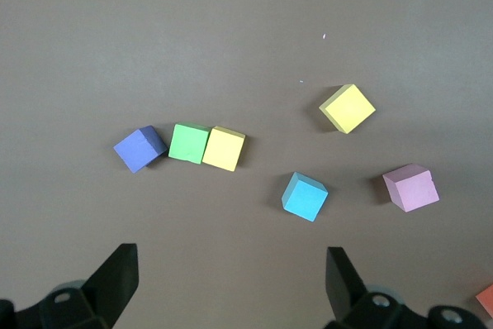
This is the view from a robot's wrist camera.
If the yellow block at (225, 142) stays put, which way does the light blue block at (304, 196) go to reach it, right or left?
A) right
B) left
B
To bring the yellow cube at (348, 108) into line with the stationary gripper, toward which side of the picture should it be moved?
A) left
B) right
A
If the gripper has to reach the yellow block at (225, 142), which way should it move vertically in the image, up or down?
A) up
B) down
A
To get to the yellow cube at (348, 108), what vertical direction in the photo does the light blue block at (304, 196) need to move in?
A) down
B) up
B
